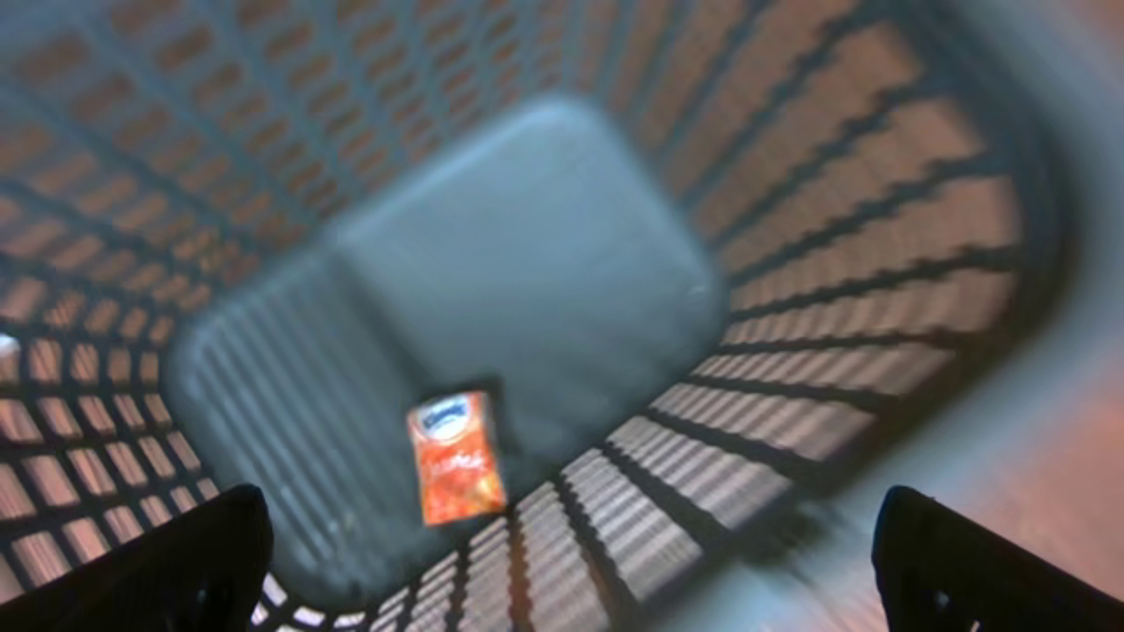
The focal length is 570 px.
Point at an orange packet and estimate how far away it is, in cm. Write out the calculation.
Location: (453, 457)
Endpoints: (445, 398), (466, 517)
Size in pixels = √((466 − 445)² + (517 − 398)²) = 121 px
Physical size ≈ 7.7 cm
Distance from the camera = focal length × physical size ÷ size in pixels = 570 × 7.7 ÷ 121 = 36.3 cm
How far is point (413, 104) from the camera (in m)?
0.34
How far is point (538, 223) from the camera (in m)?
0.42
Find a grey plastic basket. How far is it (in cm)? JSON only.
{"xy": [814, 129], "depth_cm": 26.7}
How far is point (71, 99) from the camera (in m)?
0.21
